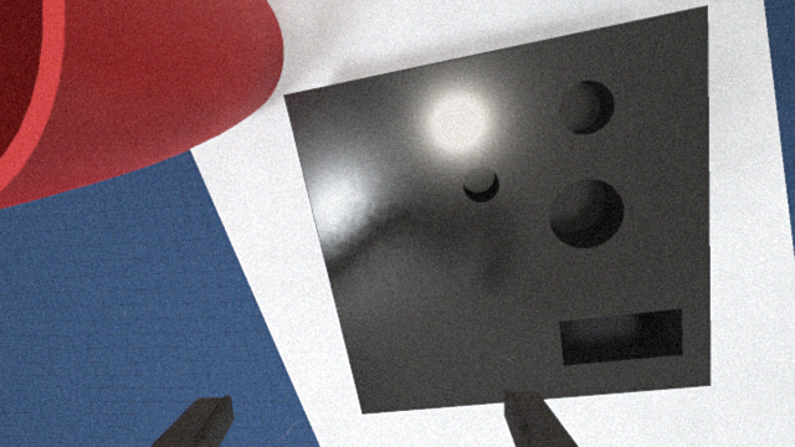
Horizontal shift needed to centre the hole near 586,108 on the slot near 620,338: 81 millimetres
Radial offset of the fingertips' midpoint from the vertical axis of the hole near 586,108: 99 millimetres
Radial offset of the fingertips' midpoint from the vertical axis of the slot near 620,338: 82 millimetres
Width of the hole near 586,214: 23 millimetres
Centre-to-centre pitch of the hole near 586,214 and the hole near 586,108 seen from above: 34 millimetres
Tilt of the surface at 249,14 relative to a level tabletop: 83°
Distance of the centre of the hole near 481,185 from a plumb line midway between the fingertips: 61 millimetres
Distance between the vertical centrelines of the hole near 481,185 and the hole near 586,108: 39 millimetres
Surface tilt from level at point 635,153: 0°
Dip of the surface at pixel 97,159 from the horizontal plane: 89°
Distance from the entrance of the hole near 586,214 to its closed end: 18 millimetres
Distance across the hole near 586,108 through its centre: 16 millimetres
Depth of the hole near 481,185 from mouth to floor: 17 millimetres
